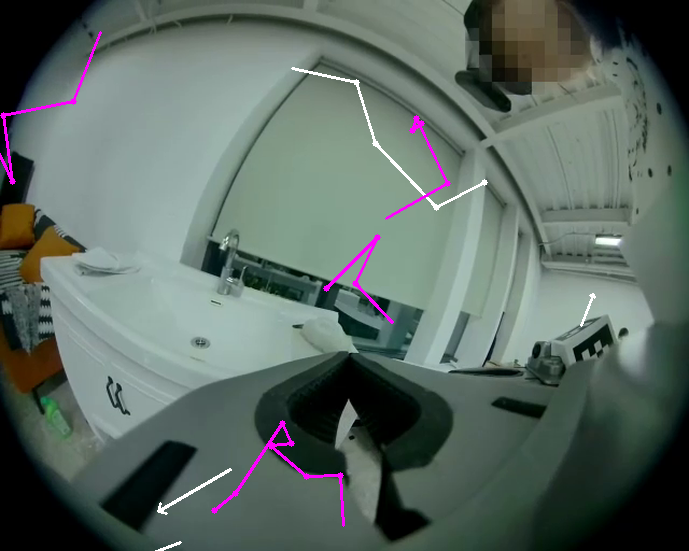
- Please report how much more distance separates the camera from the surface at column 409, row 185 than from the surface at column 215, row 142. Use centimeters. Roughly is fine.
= 53
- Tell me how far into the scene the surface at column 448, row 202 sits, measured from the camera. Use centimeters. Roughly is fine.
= 118
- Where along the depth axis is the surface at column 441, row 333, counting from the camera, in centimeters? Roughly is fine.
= 110
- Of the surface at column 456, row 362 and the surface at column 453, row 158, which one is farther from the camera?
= surface at column 456, row 362
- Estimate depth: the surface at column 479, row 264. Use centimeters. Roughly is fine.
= 143
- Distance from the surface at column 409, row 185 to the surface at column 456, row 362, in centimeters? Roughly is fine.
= 198
